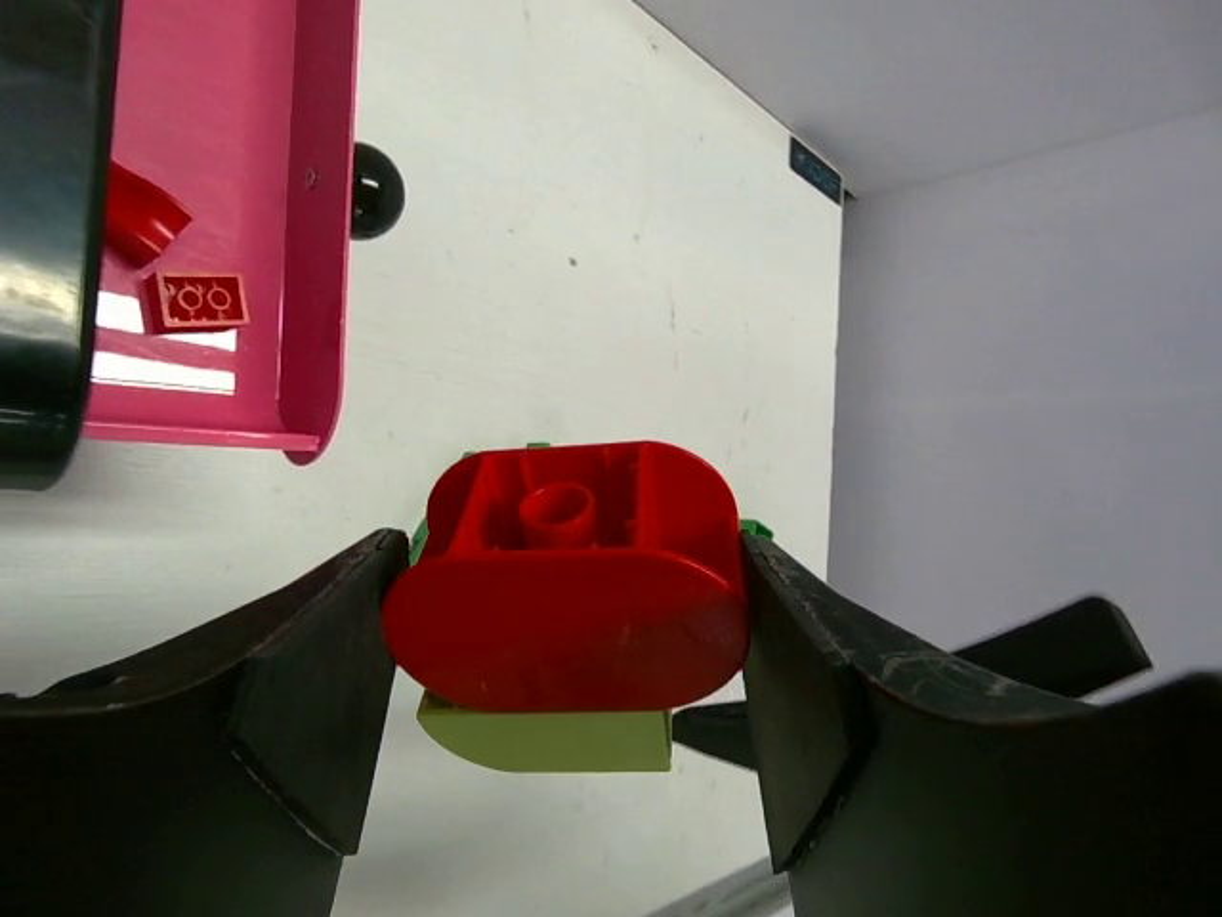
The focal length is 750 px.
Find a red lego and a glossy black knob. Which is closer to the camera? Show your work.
Red lego: pixel (184, 304), depth: about 21.3 cm
Glossy black knob: pixel (379, 195), depth: about 24.1 cm
Compare the depths: 21.3 < 24.1
Answer: red lego
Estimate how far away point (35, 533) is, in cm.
30.6
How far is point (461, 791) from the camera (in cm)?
45.7
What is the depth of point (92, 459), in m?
0.321
